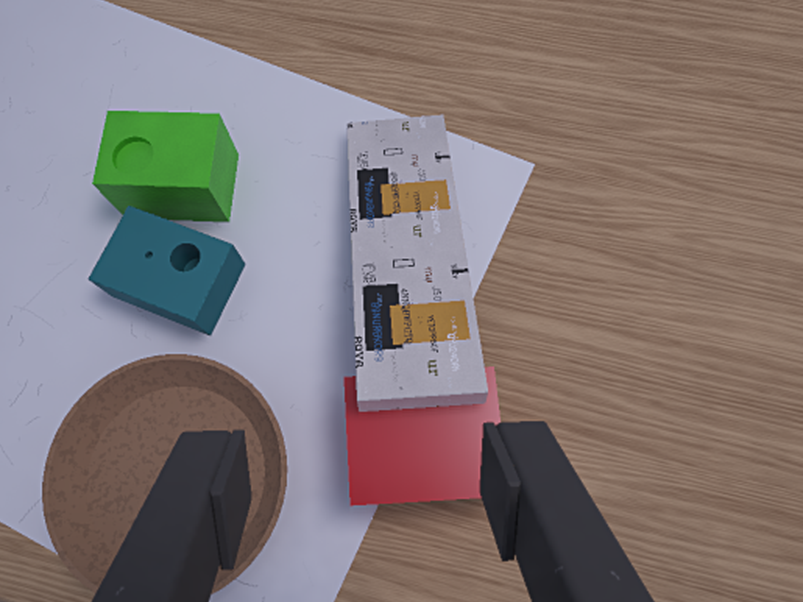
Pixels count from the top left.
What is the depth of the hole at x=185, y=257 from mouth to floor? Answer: 0.020 m
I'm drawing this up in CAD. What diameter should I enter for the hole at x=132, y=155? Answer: 0.022 m
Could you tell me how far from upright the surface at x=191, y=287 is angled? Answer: 90°
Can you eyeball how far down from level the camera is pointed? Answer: 71°
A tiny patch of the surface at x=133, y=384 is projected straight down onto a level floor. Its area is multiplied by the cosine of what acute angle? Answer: 52°
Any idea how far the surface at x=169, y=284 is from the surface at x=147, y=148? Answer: 0.078 m
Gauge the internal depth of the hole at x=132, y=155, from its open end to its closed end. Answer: 0.004 m
